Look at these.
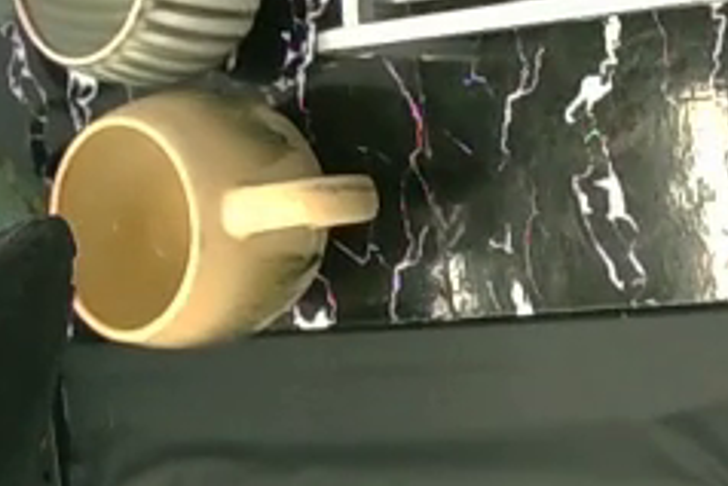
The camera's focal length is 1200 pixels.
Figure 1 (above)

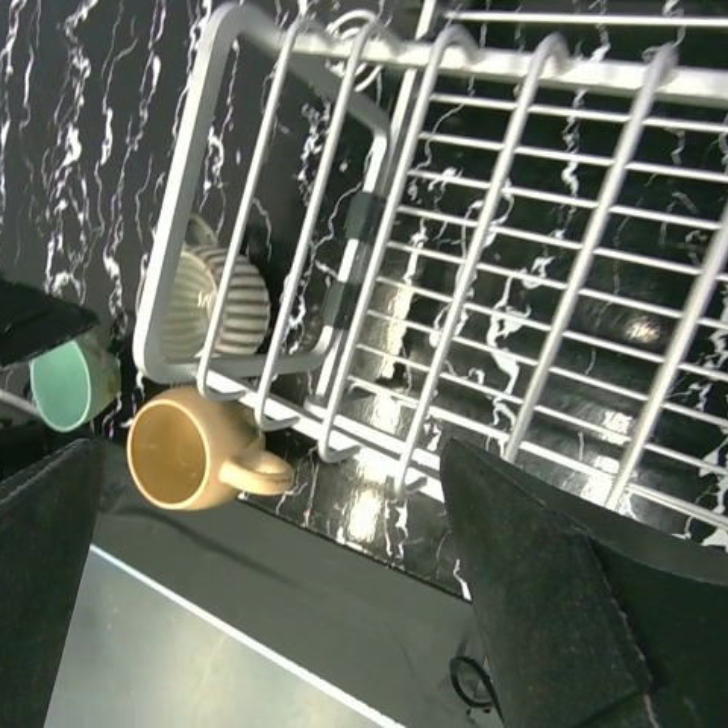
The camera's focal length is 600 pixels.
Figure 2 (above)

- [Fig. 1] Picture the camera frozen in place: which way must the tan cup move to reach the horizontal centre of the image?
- right
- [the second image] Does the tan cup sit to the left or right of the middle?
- left
